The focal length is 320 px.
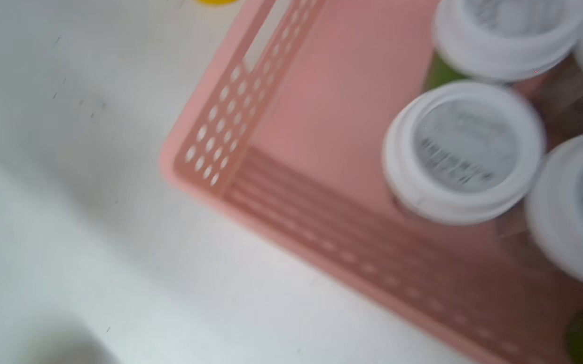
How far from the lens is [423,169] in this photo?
0.182m

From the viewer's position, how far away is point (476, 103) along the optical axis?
19.4cm

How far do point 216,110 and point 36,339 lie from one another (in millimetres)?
242

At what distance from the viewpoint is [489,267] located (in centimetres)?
23.7

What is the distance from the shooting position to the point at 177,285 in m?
0.240

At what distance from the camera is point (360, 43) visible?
294mm

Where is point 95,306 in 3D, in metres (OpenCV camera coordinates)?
(-0.166, 0.099, 0.237)

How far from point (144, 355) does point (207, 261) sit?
0.282 feet

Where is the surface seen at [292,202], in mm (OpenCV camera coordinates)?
(-1, 16, 256)

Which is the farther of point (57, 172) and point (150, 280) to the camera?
point (57, 172)

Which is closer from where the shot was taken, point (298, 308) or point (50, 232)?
point (298, 308)

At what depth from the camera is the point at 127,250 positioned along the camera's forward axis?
25.0 cm

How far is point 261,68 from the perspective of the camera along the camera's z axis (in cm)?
24.9

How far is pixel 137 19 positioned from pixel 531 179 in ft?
1.142

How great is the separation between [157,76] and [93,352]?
241 millimetres

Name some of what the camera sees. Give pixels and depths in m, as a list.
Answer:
- white-lidded cups (463, 151): 0.184 m

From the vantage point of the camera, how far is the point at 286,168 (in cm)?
26.5

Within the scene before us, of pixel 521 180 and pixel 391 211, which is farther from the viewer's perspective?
pixel 391 211
